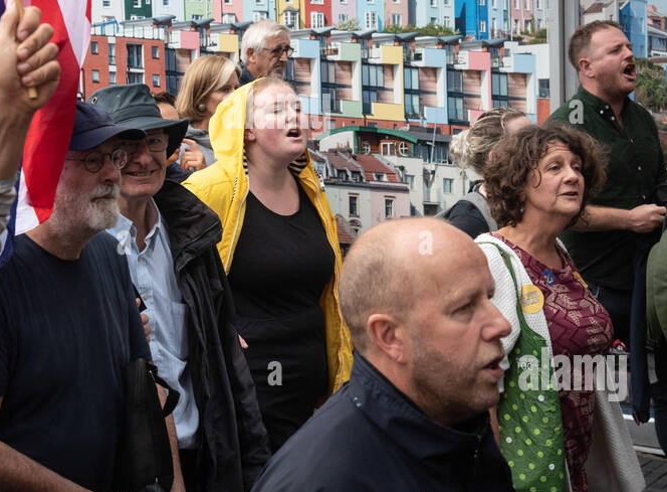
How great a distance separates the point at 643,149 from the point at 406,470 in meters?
4.00

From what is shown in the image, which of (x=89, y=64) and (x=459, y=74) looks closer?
(x=459, y=74)

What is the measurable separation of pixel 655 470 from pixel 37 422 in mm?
4845

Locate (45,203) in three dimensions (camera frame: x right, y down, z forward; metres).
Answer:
(-0.72, -0.11, 3.07)

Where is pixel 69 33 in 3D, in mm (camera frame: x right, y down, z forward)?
(-700, -562, 3225)

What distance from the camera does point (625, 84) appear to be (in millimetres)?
6271

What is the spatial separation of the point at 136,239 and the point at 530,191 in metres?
1.47

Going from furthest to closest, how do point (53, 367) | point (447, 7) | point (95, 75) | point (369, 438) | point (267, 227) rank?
point (95, 75), point (447, 7), point (267, 227), point (53, 367), point (369, 438)

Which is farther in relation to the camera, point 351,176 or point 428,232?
point 351,176

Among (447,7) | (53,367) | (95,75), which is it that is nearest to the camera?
(53,367)

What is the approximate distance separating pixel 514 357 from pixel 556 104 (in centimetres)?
395

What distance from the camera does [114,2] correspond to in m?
9.45

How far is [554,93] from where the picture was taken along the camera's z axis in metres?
7.75

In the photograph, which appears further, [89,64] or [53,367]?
[89,64]

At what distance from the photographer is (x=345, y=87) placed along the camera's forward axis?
8.55m

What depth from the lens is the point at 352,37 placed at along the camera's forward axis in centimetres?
846

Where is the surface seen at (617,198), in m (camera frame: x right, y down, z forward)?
(1.41, -0.24, 6.22)

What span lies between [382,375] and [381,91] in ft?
18.7

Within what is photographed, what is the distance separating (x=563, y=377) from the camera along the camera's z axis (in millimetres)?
4254

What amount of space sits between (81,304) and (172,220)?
1.16 metres

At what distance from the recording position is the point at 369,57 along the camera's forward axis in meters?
8.40

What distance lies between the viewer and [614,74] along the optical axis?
6.27 metres

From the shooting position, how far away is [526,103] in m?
7.87
